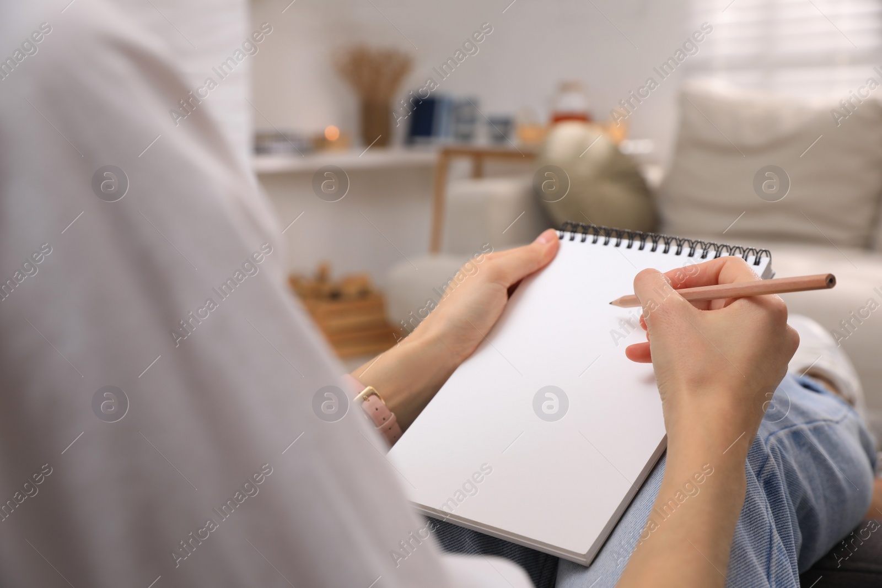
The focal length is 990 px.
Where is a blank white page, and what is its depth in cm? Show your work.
Position in the image: (529, 447)
Endpoints: (482, 529), (638, 243)
Size in the image = √((638 - 482)² + (529 - 243)²) = 326 px
Actual size ≈ 20.4 cm
Depth = focal length · actual size / size in the image = 990 · 20.4 / 326 = 62.0 cm
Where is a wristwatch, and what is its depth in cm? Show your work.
Position in the image: (379, 414)
Endpoints: (362, 389), (397, 440)
Size in the image = √((397 - 362)² + (440 - 389)²) = 62 px
Actual size ≈ 4.0 cm
Depth = focal length · actual size / size in the image = 990 · 4.0 / 62 = 63.9 cm
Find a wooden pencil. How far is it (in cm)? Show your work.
Position in the image: (745, 289)
Endpoints: (611, 301), (835, 280)
Size in the image = √((835 - 611)² + (301 - 280)²) = 225 px
Actual size ≈ 12.6 cm
Depth = focal length · actual size / size in the image = 990 · 12.6 / 225 = 55.4 cm
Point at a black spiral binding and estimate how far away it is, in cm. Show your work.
Position in the image: (658, 241)
Endpoints: (559, 228), (771, 257)
Size in the image = √((771 - 559)² + (257 - 228)²) = 214 px
Actual size ≈ 15.0 cm
Depth = focal length · actual size / size in the image = 990 · 15.0 / 214 = 69.4 cm
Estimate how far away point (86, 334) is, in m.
0.313
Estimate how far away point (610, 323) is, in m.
0.655
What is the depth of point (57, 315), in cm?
31.3
